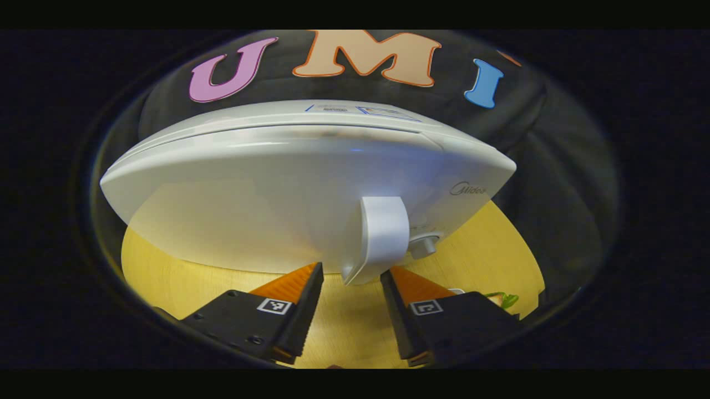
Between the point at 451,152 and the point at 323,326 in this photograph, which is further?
the point at 323,326

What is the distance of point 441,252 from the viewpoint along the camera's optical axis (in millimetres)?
291

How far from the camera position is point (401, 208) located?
0.09 metres

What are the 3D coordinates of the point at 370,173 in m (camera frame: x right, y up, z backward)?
(0.007, 0.016, -0.082)

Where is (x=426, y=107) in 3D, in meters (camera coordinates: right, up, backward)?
(0.197, 0.303, -0.395)

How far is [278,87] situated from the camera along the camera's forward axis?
31.1 cm

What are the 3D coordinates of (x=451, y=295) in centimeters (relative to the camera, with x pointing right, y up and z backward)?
(5.5, -6.0, -7.8)

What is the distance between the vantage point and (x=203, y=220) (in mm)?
97

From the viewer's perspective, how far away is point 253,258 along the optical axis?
0.491ft

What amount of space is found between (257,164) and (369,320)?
22.1 centimetres

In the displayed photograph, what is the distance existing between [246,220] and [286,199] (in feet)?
0.13

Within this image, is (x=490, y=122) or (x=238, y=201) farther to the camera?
(x=490, y=122)

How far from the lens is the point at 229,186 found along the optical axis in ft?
0.25

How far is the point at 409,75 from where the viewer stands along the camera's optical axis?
32.1 centimetres

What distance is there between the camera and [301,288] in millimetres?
95

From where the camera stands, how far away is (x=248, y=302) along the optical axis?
0.06 meters

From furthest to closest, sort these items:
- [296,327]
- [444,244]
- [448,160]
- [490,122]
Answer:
[490,122] → [444,244] → [448,160] → [296,327]

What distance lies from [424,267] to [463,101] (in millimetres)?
519

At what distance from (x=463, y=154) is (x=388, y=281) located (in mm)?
102

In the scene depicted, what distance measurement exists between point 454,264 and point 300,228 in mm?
288

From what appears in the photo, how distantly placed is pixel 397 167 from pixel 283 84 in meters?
0.42

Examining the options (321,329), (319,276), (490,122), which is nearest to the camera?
(319,276)

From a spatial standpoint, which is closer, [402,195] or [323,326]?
[402,195]
